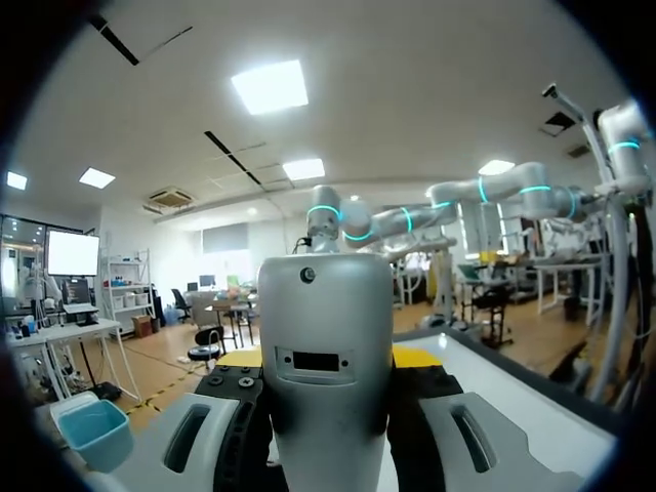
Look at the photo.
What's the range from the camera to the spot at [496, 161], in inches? I'd say 115 in.
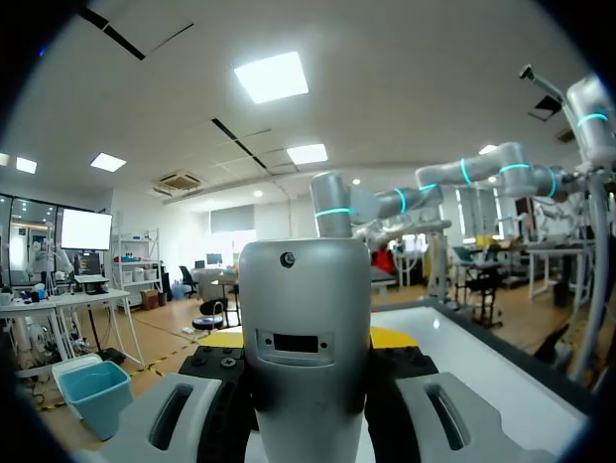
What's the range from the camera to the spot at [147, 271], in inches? I'd say 140 in.
